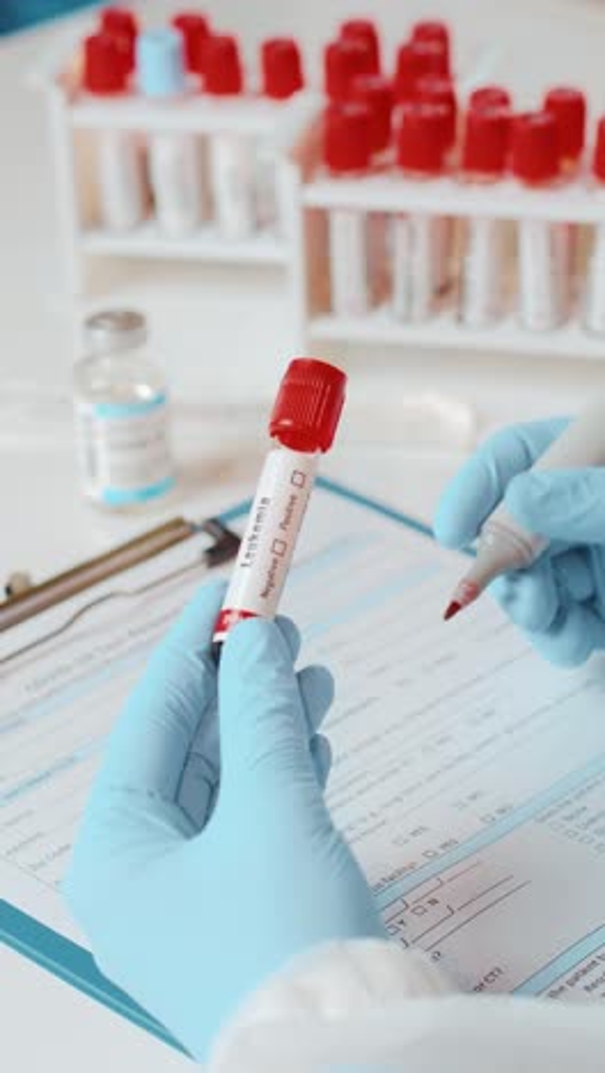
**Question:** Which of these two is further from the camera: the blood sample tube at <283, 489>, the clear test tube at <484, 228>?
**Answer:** clear test tube

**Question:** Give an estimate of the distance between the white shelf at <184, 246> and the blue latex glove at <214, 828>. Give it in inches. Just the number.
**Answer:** 14.1

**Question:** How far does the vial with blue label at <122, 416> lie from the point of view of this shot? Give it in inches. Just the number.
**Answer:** 30.2

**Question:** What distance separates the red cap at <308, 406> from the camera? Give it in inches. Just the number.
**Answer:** 24.2

